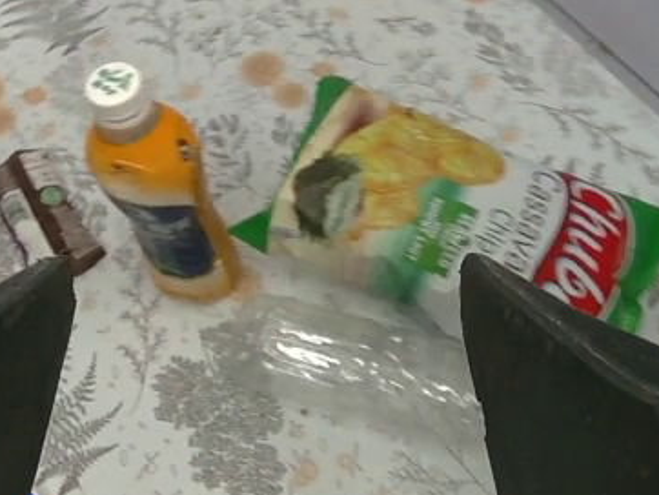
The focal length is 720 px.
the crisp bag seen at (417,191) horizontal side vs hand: right
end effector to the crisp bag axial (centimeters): 20.0
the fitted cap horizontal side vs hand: left
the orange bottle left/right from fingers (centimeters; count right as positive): -6.2
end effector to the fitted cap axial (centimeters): 18.5
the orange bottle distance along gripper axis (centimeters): 16.6
